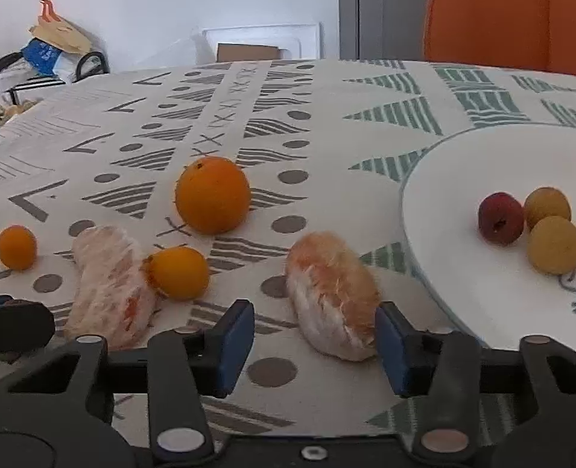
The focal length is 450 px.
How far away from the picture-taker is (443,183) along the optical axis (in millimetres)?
202

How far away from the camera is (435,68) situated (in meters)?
0.43

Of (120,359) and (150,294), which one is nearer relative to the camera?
(120,359)

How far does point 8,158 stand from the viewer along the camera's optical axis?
1.092ft

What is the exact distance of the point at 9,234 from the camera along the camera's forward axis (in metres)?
0.21

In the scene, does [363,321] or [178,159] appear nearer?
[363,321]

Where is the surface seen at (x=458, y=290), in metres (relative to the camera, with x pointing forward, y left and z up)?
(0.147, -0.058, -0.020)

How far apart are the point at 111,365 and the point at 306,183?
192mm

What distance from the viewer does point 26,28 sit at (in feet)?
5.41

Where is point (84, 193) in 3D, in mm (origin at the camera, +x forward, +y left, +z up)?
(271, 133, 25)

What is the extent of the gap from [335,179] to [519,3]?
1.832 feet

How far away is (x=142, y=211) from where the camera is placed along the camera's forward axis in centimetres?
25.0

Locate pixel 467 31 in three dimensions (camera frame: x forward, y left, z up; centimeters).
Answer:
(57.8, -26.2, 29.7)

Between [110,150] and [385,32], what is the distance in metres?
1.39

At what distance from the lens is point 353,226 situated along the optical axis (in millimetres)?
226

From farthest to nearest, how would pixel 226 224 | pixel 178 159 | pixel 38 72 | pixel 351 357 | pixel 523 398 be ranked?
pixel 38 72 → pixel 178 159 → pixel 226 224 → pixel 351 357 → pixel 523 398

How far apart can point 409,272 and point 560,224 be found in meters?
0.07

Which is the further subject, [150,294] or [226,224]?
[226,224]

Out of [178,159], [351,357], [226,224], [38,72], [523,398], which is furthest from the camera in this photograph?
[38,72]

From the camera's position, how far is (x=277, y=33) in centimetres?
152.6

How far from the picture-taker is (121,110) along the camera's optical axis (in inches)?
15.39

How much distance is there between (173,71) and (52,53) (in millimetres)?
1479

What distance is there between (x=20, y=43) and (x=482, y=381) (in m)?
2.25
